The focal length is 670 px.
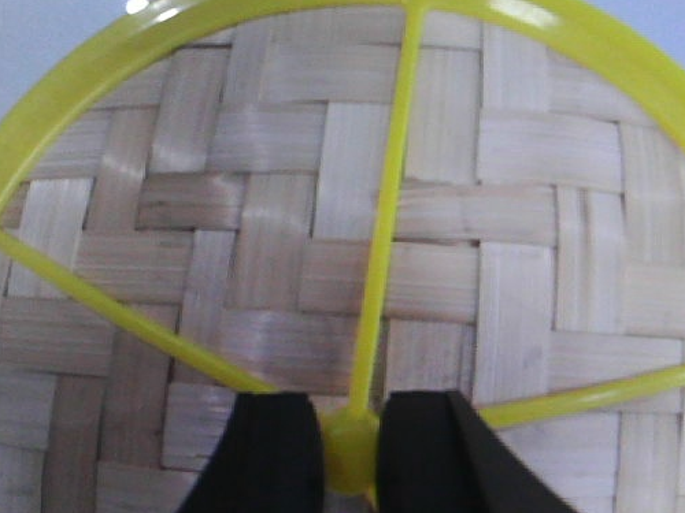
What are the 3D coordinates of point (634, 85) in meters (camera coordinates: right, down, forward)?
(0.071, -0.041, 0.165)

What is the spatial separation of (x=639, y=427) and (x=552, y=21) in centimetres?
9.8

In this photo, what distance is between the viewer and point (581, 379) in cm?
14.2

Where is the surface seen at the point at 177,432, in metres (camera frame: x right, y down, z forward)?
(-0.034, 0.037, 0.141)

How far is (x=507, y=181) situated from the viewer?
15.2 cm

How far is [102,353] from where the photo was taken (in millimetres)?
146

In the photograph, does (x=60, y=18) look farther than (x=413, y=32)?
Yes

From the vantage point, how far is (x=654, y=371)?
144mm

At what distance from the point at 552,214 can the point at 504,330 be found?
1.14 inches

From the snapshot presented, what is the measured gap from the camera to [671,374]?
0.471ft

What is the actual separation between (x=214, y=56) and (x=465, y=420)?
0.110 meters

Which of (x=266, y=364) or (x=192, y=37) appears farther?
(x=192, y=37)

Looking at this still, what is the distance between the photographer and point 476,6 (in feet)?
0.553

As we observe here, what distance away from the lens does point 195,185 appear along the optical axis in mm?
153

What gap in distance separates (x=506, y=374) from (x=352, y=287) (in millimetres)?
37

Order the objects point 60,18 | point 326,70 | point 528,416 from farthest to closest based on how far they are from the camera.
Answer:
point 60,18 → point 326,70 → point 528,416

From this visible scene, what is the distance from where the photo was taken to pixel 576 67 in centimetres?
16.7

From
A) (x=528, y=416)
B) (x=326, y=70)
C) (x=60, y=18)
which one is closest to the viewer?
(x=528, y=416)

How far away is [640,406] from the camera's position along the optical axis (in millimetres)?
142

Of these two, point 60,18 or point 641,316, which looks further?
point 60,18

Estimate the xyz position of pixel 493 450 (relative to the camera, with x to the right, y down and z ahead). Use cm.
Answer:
(2.1, 2.7, 9.5)

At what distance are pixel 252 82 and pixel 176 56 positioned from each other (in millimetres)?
22

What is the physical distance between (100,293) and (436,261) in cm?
7.4
